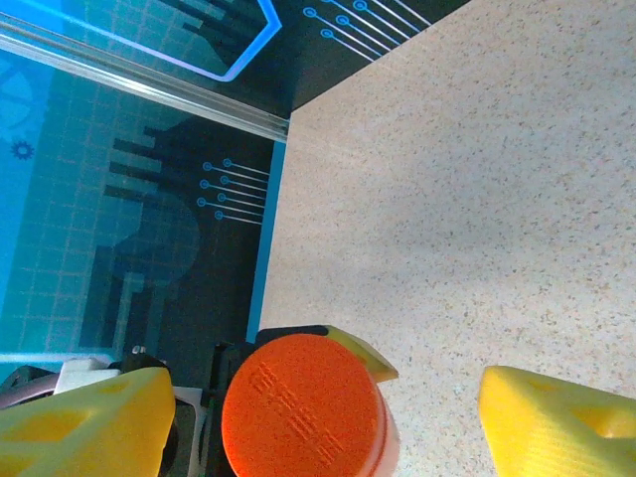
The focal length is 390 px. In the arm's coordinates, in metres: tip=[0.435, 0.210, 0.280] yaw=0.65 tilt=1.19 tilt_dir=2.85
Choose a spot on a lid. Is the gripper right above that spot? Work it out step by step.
Lid: at (288, 399)
Going straight down, the gripper lands at: (361, 387)
Gap right in the picture ≈ -0.012 m
Gap up in the picture ≈ -0.003 m
Picture right, in the arm's axes = (cos(yaw), sin(yaw)) = (cos(0.65), sin(0.65)) = (0.796, 0.605)
Picture up, in the arm's axes = (-sin(yaw), cos(yaw)) = (-0.605, 0.796)
Move = gap right * picture right + gap up * picture up = -0.012 * (0.796, 0.605) + (-0.003) * (-0.605, 0.796) = (-0.008, -0.010) m
Target = tip + move = (0.435, 0.210) + (-0.008, -0.010) = (0.427, 0.200) m
Length of the move = sqrt((-0.008)^2 + (-0.010)^2) = 0.013 m
Lined up (within 0.02 m)? 0.013 < 0.02, so yes
